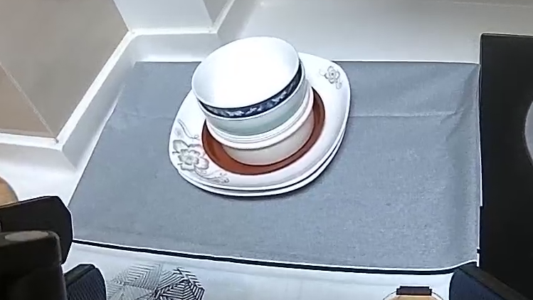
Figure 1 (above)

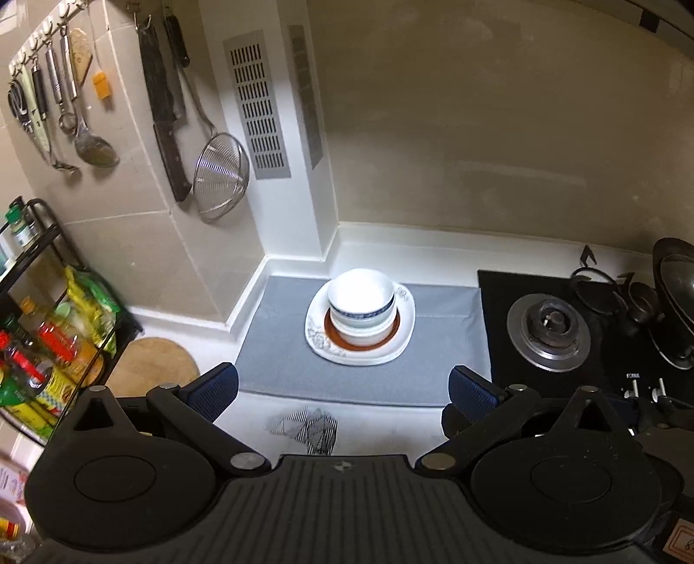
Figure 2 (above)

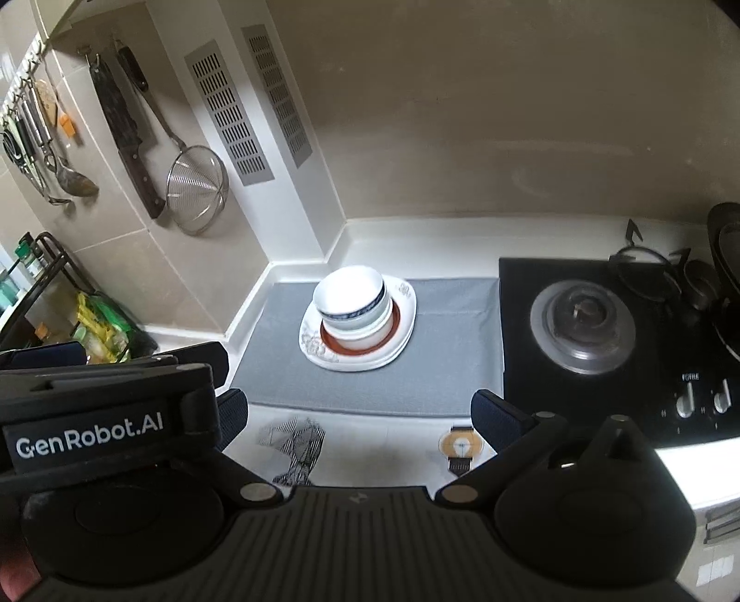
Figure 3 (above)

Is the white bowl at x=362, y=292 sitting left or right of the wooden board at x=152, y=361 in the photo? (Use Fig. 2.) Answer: right
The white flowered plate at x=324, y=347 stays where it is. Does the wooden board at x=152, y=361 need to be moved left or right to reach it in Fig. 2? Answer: right
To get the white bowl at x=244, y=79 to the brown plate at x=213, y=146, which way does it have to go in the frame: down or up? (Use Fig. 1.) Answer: down
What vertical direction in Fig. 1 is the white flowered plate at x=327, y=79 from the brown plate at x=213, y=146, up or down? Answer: up
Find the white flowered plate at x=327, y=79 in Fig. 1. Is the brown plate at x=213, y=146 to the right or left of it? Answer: left
